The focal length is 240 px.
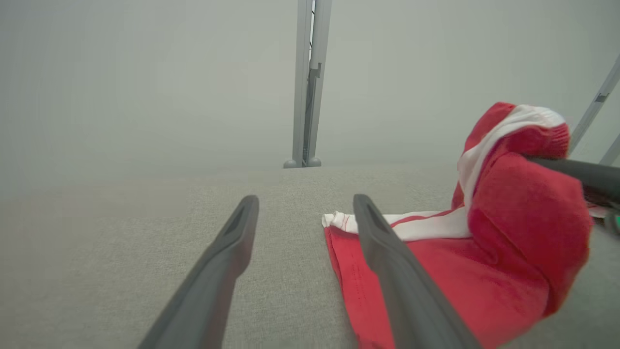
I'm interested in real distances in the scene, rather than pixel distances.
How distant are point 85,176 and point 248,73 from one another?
50.5 cm

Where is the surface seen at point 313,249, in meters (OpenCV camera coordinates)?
(0.005, 0.067, 0.248)

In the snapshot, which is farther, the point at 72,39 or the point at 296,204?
the point at 72,39

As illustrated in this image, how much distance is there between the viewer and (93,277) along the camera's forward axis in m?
0.204

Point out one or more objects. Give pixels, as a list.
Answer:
- garment (435, 271)

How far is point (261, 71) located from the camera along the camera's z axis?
0.568 metres

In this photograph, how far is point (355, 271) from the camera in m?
0.217

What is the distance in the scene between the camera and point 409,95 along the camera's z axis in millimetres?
680

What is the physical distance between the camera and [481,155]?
173 millimetres

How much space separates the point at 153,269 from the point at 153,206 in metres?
0.108

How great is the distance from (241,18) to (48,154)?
57.8cm

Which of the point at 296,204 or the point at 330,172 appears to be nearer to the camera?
the point at 296,204

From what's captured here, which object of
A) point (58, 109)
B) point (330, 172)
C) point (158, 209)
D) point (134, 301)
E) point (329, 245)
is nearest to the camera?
point (134, 301)

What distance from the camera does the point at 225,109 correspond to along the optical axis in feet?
1.952

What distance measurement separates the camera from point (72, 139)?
554mm

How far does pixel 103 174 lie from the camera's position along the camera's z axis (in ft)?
2.010

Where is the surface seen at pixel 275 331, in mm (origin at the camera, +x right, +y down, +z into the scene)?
(-25, 110, 177)

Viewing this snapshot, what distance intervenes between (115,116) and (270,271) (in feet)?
1.924
